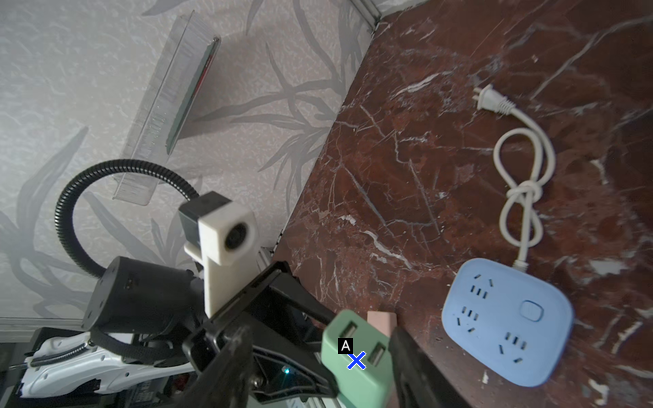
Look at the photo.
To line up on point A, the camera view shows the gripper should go down.
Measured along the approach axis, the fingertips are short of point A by 1.0 cm.
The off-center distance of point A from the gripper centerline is 2.1 cm to the right.
